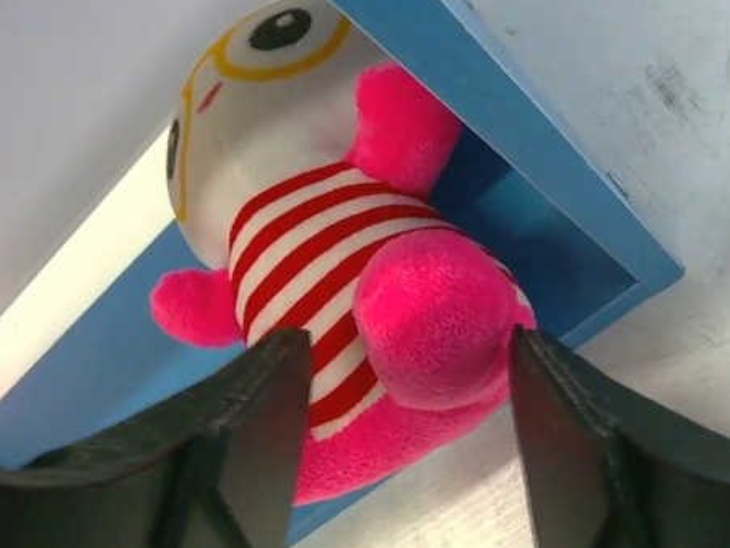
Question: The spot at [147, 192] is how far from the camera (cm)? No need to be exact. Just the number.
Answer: 43

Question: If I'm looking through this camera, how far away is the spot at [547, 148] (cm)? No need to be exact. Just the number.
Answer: 12

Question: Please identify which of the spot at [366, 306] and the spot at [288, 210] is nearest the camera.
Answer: spot at [366, 306]

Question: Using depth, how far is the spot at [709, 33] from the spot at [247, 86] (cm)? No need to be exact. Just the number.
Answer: 15

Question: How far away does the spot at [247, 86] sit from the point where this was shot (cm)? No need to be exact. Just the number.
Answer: 21

